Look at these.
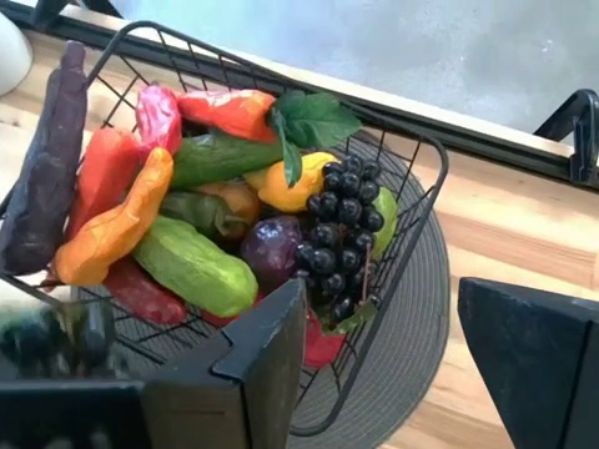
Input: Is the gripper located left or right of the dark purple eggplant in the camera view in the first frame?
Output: Right.
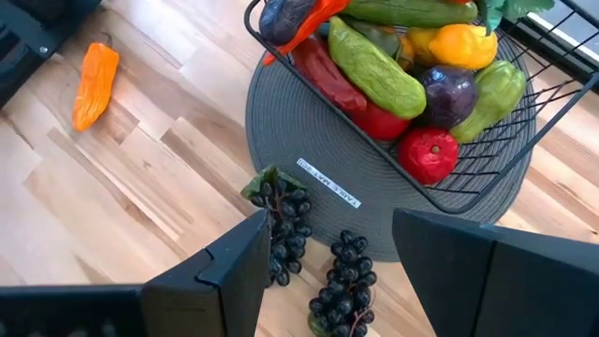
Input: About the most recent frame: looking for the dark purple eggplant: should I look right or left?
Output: Right.
